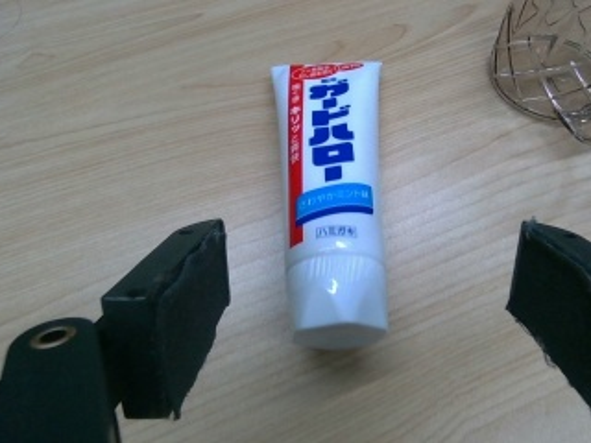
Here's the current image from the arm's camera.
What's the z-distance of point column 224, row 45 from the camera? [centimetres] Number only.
24.9
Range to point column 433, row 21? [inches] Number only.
9.6
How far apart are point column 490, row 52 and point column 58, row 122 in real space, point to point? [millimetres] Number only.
251
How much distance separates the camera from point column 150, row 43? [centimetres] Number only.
25.5
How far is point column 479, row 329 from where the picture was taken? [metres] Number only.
0.163
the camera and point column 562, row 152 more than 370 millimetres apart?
No
